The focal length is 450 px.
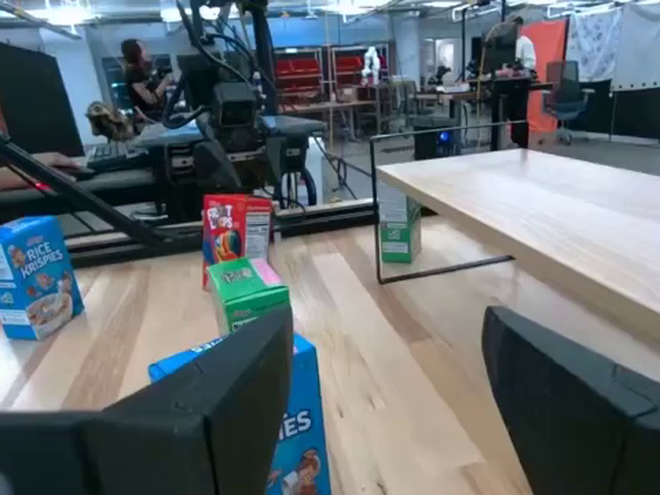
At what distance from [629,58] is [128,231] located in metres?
4.825

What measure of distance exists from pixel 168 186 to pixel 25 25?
3570 mm

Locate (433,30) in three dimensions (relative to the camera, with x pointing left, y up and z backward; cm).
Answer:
(-92.5, 192.3, -389.8)

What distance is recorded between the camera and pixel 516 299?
47.1 cm

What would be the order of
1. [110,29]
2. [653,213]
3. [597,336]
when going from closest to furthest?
[653,213] → [597,336] → [110,29]

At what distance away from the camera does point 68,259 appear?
0.526m

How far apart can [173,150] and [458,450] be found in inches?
38.77

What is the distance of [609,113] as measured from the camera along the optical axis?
164.42 inches

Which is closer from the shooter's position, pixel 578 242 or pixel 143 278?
pixel 578 242

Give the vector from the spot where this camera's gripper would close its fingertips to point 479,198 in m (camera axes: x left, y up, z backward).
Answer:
(-0.103, 0.058, -0.237)

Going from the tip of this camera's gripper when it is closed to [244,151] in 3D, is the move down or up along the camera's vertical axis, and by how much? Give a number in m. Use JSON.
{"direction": "up", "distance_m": 0.143}

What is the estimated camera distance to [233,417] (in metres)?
0.066

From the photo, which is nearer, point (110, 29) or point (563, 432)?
point (563, 432)

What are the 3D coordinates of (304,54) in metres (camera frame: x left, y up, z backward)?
(0.211, 1.633, -3.765)

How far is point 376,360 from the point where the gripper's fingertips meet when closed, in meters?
0.294

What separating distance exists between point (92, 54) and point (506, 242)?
13.867 feet

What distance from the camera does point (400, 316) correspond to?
0.455 meters

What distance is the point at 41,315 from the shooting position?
1.601 feet

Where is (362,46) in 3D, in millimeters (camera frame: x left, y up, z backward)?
(-284, 1744, -3834)

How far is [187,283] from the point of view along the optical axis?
567mm

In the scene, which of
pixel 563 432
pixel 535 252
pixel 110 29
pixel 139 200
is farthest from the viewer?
pixel 110 29

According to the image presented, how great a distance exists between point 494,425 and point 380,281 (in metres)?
0.245

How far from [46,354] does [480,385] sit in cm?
41.0

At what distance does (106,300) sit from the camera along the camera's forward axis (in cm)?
53.9

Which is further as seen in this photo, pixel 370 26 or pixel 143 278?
pixel 370 26

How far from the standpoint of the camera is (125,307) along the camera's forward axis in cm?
52.1

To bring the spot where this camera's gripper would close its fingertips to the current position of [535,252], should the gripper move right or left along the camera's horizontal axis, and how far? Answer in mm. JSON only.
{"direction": "right", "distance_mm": 99}
